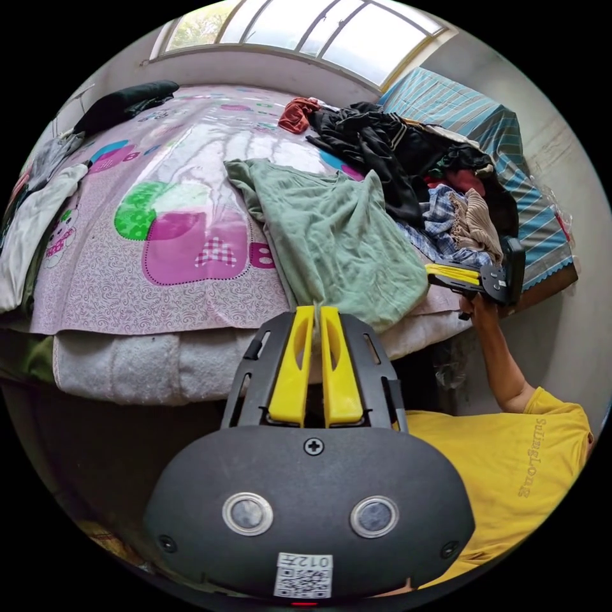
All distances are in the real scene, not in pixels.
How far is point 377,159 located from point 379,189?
0.779 feet

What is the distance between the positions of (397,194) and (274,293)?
512 millimetres

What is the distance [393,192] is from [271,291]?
0.501 m

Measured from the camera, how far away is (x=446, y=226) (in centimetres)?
44.2

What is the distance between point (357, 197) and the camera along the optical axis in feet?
0.953

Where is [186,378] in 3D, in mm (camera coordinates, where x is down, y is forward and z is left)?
(66, 145, 120)

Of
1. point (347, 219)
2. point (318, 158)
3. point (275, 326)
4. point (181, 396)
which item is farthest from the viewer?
point (318, 158)

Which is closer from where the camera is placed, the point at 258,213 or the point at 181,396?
the point at 181,396

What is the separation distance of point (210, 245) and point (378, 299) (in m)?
0.235

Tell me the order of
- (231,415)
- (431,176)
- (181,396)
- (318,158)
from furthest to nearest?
(431,176)
(318,158)
(181,396)
(231,415)

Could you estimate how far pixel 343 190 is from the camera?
0.919 ft

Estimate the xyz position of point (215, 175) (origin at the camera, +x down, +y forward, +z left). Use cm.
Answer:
(-24.3, 24.1, 16.7)

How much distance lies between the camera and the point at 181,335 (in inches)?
5.97

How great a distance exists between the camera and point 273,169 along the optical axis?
0.883ft

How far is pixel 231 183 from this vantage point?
0.244 metres

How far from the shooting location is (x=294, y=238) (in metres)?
0.203

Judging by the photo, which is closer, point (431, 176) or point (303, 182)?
point (303, 182)

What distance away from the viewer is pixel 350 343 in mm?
92

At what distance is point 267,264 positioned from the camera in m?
0.219

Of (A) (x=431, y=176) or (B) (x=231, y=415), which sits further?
(A) (x=431, y=176)

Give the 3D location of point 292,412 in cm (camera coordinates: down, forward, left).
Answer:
(3.9, 6.3, 0.6)

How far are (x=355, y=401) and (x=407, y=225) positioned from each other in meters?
0.531

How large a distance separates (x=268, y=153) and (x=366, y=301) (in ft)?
1.375
